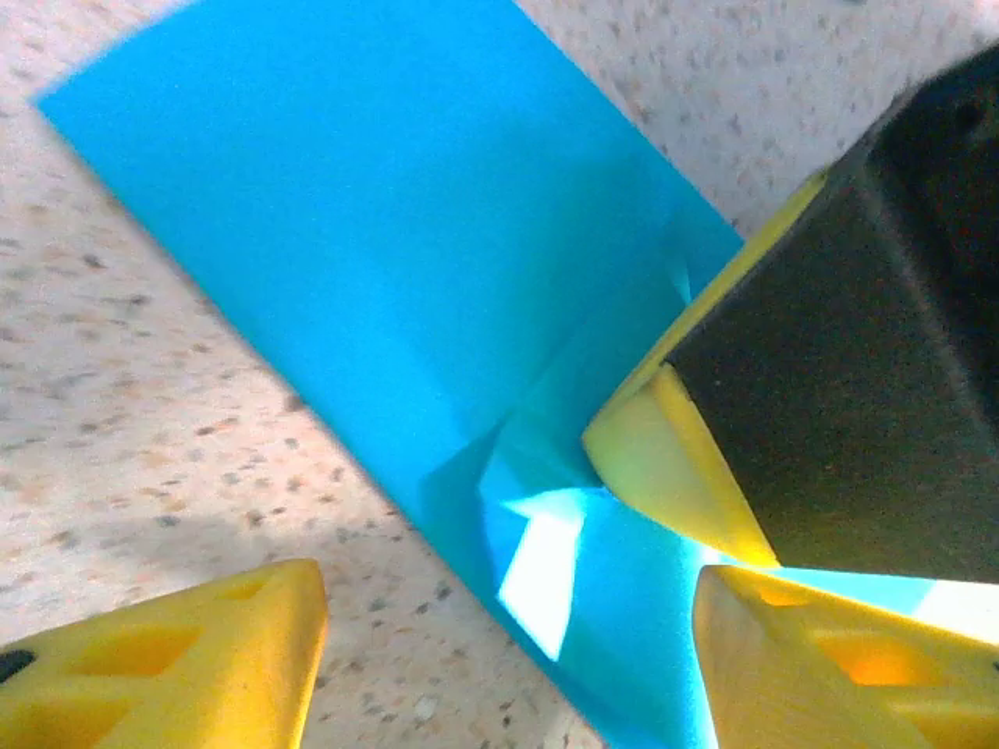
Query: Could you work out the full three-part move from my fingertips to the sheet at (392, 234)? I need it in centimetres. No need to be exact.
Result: Left by 3 centimeters, up by 4 centimeters, forward by 6 centimeters
